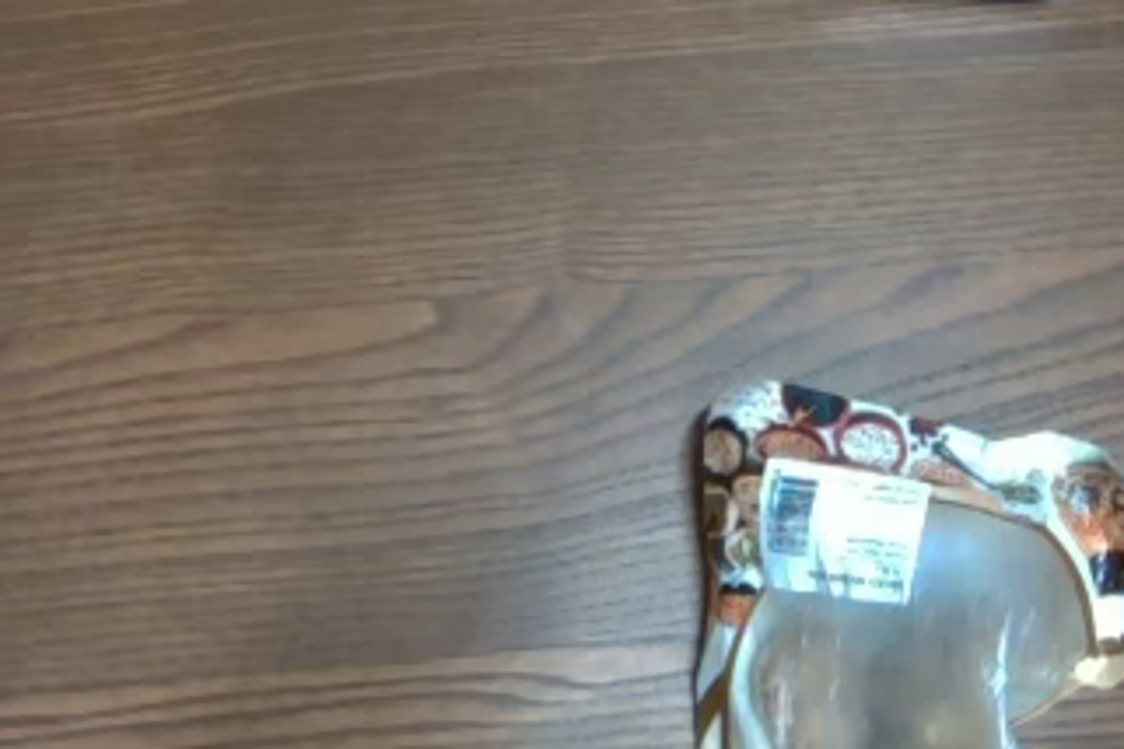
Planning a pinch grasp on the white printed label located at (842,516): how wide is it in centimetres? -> approximately 4.6 centimetres
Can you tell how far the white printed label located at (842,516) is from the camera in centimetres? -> approximately 32.5 centimetres
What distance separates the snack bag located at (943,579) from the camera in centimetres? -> approximately 31.2 centimetres
